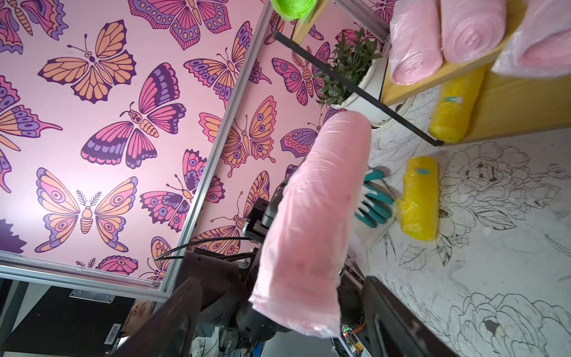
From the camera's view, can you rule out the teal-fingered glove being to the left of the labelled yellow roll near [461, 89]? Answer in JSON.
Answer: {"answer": "no"}
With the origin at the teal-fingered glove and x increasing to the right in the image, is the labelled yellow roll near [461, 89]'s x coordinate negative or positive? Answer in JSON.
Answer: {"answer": "positive"}
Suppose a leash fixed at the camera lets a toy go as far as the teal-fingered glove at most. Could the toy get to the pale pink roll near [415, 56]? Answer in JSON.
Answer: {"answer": "yes"}
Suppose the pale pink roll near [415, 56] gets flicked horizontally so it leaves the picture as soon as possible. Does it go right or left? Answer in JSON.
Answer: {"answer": "right"}
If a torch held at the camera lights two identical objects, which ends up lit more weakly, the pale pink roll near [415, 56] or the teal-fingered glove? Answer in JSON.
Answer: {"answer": "the teal-fingered glove"}
